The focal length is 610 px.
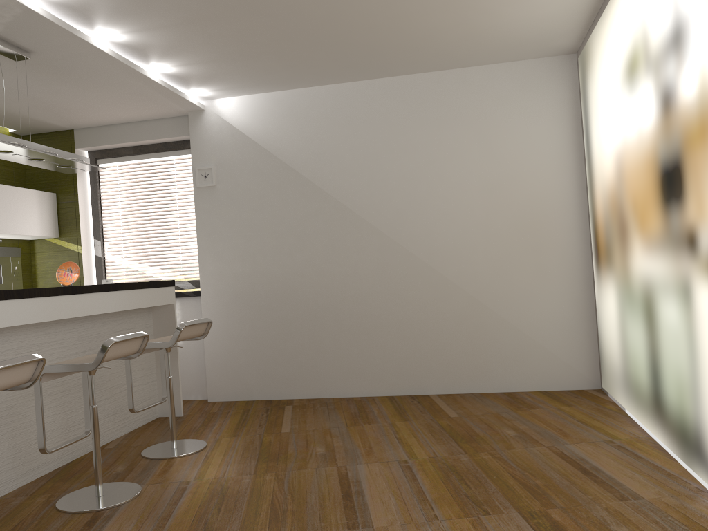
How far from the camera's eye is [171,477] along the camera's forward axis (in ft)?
11.5

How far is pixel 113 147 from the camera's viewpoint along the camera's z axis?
604 centimetres

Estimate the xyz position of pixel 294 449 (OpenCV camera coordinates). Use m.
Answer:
(-0.37, 1.17, 3.89)

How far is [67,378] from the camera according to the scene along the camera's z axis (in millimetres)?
4000

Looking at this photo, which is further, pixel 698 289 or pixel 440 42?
pixel 440 42

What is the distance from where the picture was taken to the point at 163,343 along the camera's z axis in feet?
12.7

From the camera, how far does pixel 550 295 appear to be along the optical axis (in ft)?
16.6

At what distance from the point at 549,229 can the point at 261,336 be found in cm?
266

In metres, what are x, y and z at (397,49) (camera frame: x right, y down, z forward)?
(0.33, -1.63, 4.64)

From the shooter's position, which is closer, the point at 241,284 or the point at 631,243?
the point at 631,243

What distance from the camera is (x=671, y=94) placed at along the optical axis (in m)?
2.83

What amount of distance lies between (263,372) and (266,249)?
111cm

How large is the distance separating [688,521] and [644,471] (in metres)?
0.61

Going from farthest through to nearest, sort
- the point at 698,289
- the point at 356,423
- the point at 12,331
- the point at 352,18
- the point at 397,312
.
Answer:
the point at 397,312 → the point at 356,423 → the point at 352,18 → the point at 12,331 → the point at 698,289

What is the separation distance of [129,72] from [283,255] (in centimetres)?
193

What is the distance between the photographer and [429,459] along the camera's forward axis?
3.50m

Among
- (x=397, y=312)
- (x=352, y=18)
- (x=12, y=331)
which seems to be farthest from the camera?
(x=397, y=312)

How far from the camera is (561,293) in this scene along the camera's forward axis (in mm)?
5051

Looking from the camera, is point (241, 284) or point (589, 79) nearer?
point (589, 79)

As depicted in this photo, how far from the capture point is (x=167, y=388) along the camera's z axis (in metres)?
4.08

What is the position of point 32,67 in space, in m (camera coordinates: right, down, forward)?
(-2.23, -1.37, 4.24)

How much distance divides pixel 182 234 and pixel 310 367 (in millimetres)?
1840

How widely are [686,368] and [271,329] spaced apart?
3484 mm
